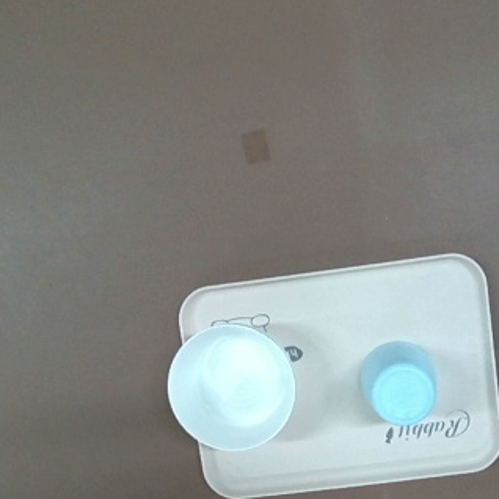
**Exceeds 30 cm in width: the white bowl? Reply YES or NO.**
NO.

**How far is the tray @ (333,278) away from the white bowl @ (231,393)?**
15.2 cm.

